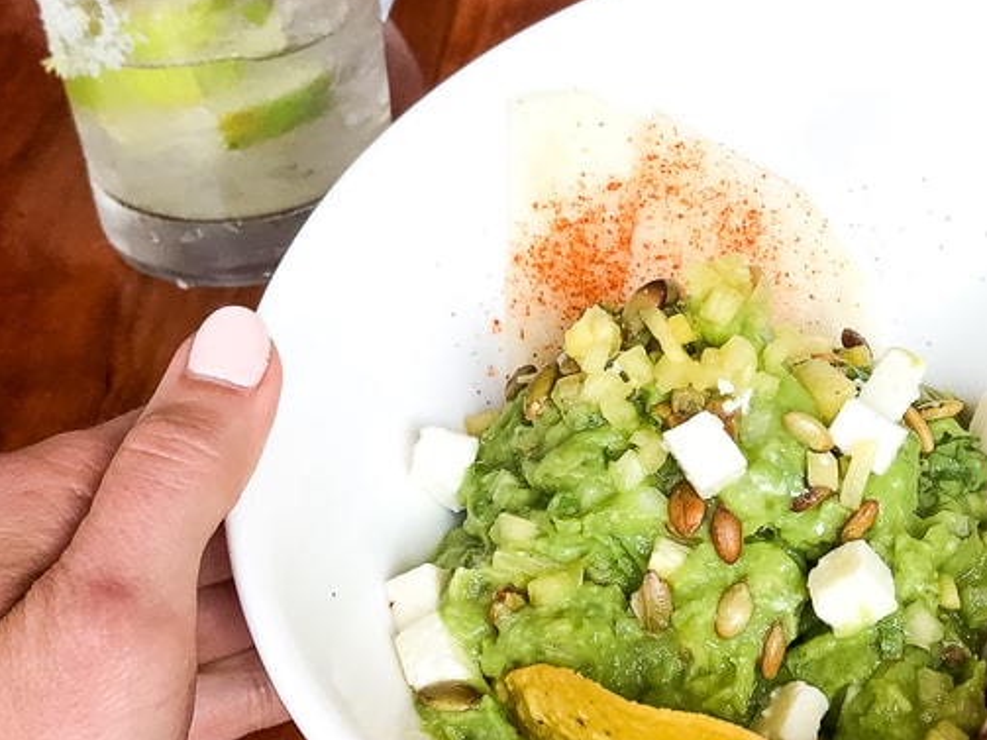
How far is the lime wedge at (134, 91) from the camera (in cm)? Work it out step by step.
Edges: (67, 92), (202, 87)
Actual span ~ 3.3 cm
Span in the image = sqrt((202 - 67)**2 + (92 - 87)**2) = 135 px
Focal length ~ 1370 px
Distance = focal length * actual span / span in the image = 1370 * 3.3 / 135 = 33.5 cm
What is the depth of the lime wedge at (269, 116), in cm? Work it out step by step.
Edges: (221, 137), (333, 91)
Actual span ~ 3.0 cm
Span in the image = sqrt((333 - 221)**2 + (137 - 91)**2) = 121 px
Distance = focal length * actual span / span in the image = 1370 * 3.0 / 121 = 34.0 cm
